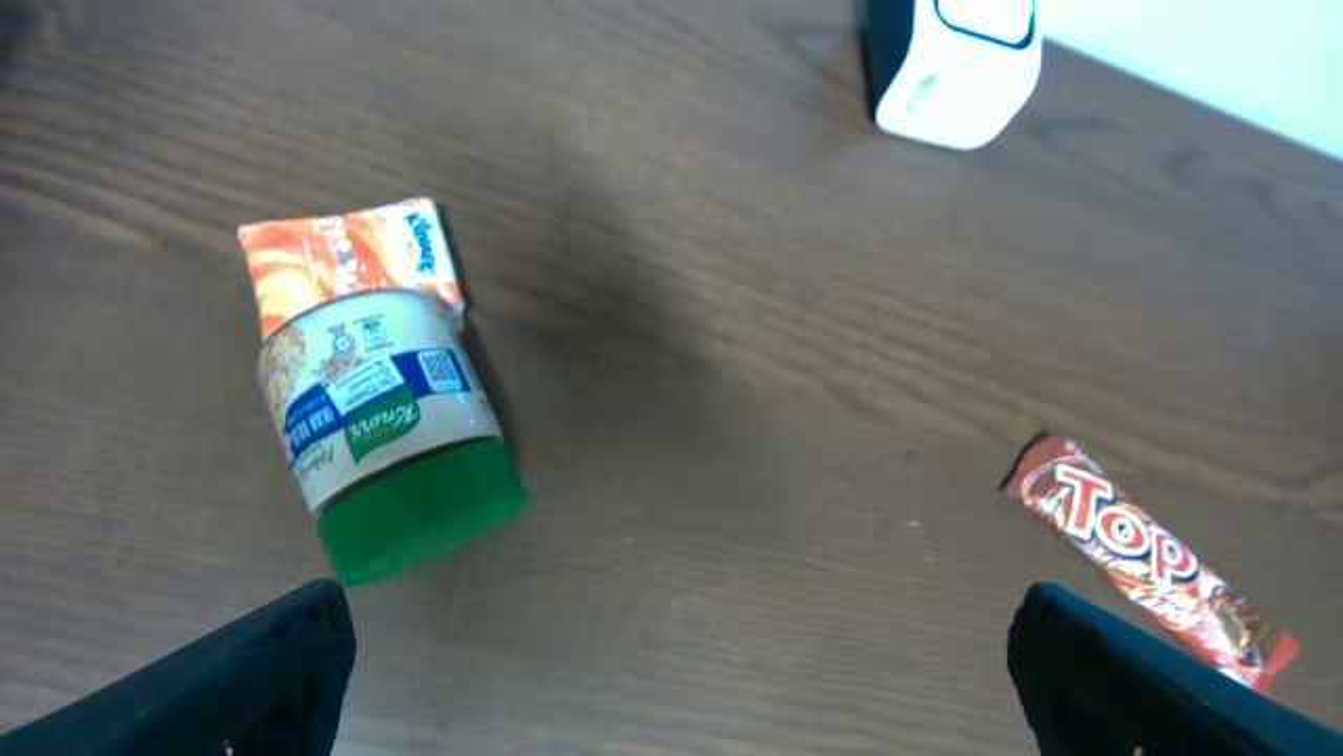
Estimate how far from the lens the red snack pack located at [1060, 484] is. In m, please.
about 0.353 meters
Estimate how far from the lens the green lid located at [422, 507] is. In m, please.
about 0.209 meters
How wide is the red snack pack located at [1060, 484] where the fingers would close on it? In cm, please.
about 4.1 centimeters
